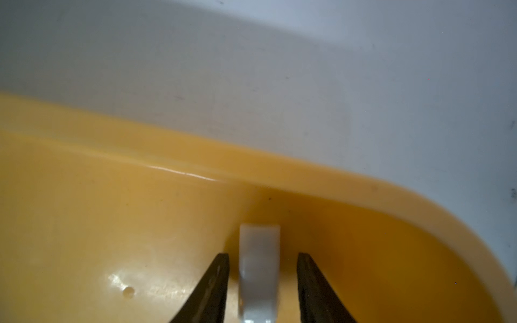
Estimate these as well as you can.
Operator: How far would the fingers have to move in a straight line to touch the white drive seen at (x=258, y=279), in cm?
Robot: About 0.7cm
